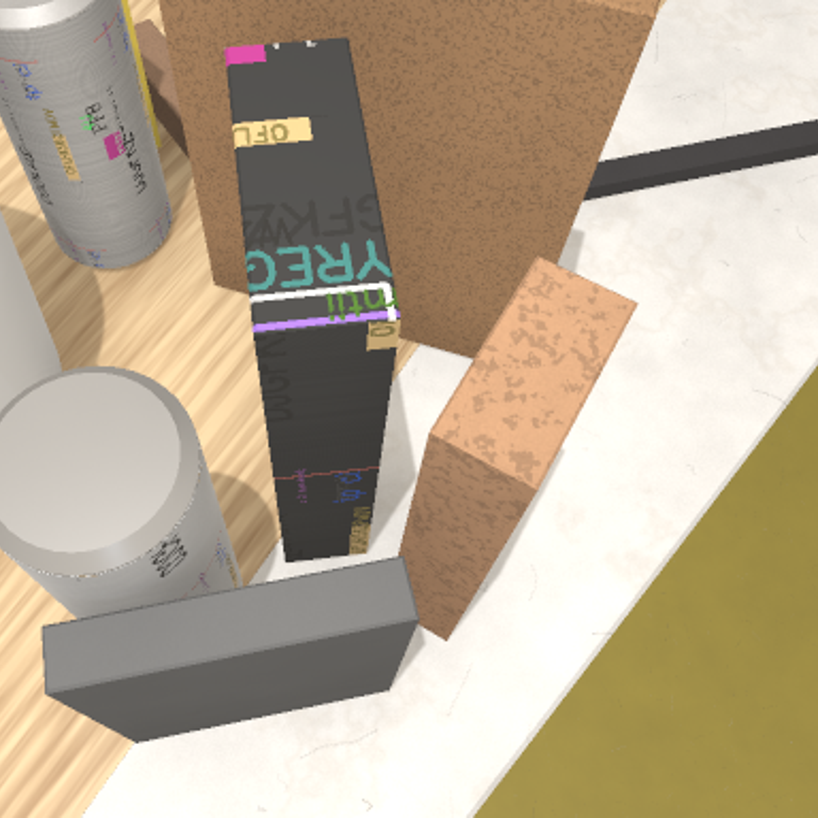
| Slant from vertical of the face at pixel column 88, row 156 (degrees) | 0 |
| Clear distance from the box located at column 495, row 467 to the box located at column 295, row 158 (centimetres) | 1.5 |
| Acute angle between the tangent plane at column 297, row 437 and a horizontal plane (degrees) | 90 |
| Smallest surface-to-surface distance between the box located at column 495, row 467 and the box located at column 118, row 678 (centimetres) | 1.4 |
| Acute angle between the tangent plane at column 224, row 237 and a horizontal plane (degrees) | 90 |
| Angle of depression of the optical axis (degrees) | 63 |
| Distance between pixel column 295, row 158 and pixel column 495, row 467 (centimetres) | 8.3 |
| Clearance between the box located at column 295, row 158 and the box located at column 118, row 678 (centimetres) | 3.4 |
